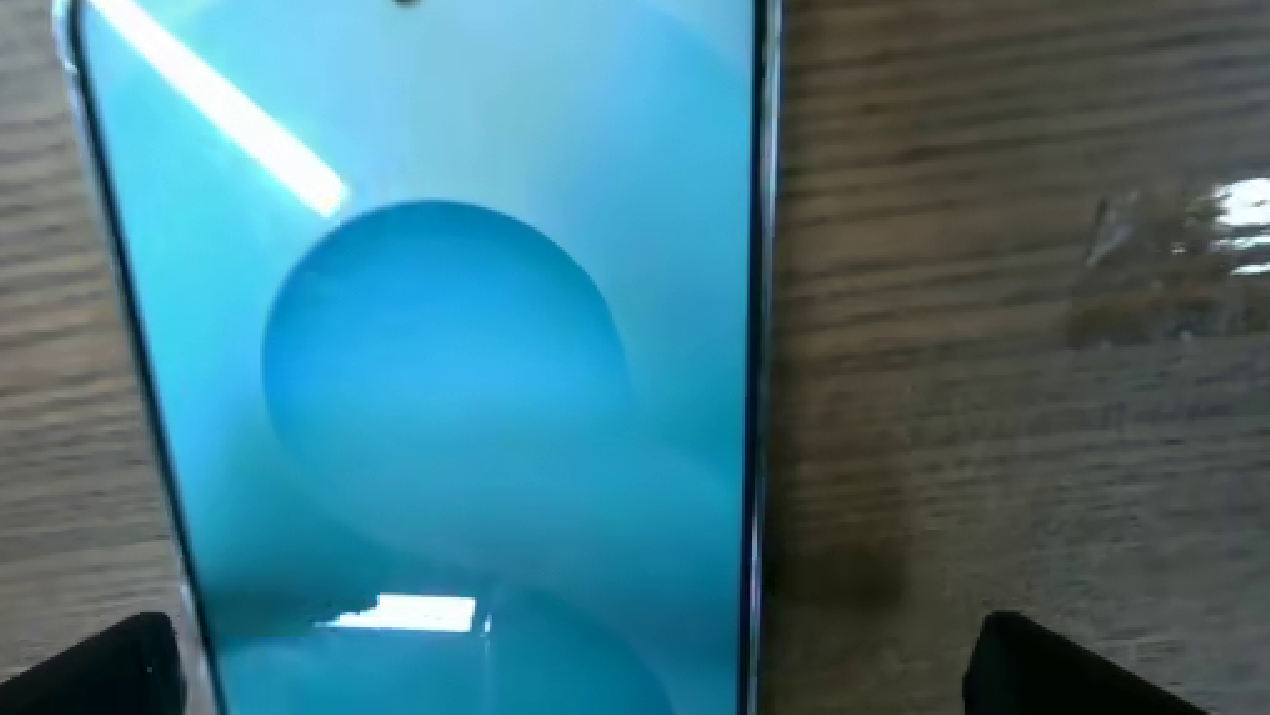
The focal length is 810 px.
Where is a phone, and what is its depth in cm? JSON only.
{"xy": [426, 128], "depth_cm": 8.3}
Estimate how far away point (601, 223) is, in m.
0.09
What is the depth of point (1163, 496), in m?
0.10
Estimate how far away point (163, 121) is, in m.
0.08
